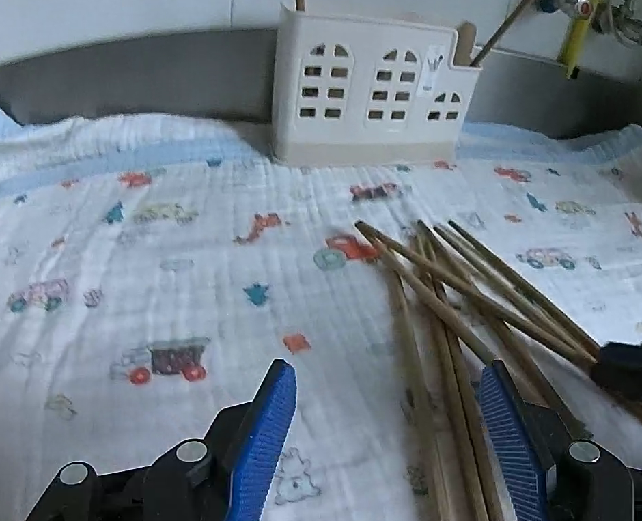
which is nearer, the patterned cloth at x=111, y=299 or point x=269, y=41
the patterned cloth at x=111, y=299
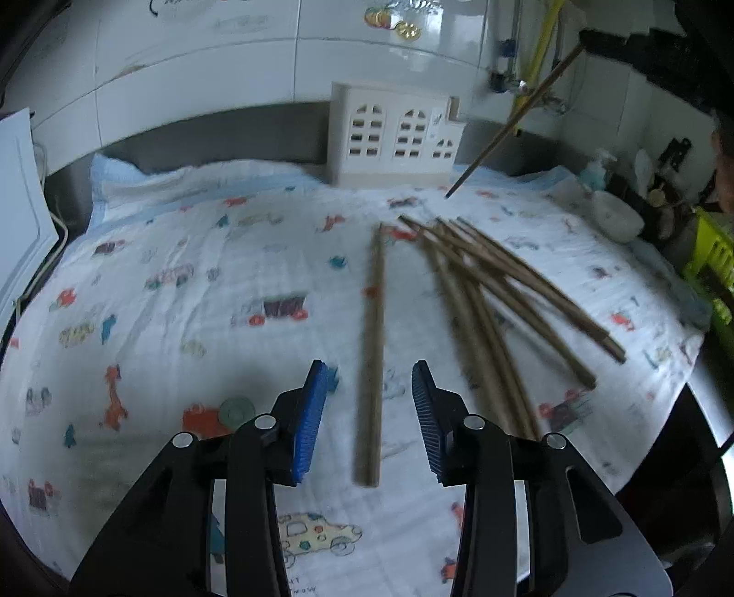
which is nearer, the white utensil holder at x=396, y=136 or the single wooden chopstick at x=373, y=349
the single wooden chopstick
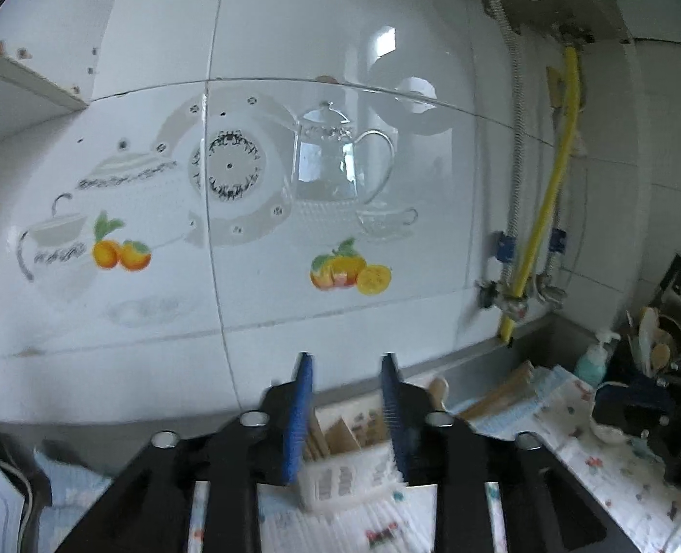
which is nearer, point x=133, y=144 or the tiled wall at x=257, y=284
point x=133, y=144
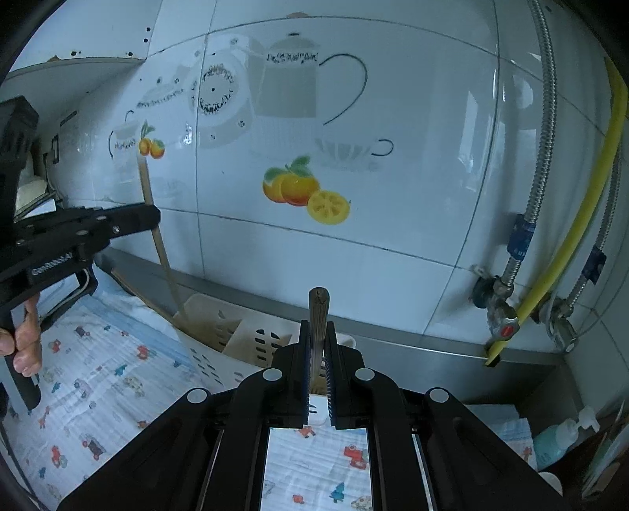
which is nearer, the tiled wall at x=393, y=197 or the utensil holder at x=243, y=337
the tiled wall
